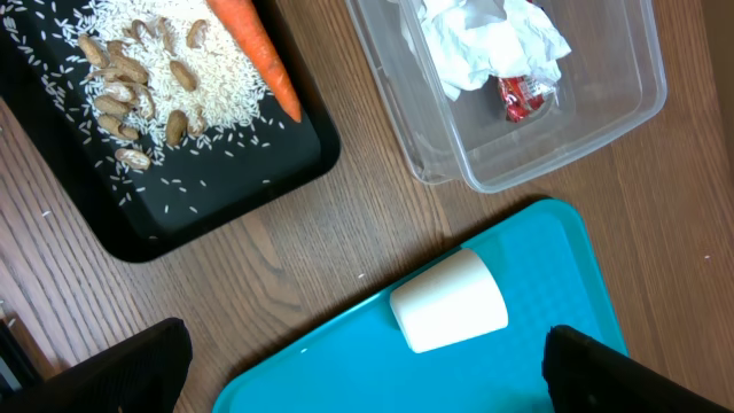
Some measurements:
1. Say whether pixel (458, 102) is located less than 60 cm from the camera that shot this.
yes
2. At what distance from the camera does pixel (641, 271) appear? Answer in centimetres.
44.5 cm
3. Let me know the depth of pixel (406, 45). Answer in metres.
0.336 m
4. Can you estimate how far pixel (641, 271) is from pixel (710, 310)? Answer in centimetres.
13.7 cm
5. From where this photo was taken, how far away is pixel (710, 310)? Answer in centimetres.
48.3 cm
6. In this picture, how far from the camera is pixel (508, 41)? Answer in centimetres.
30.6 cm
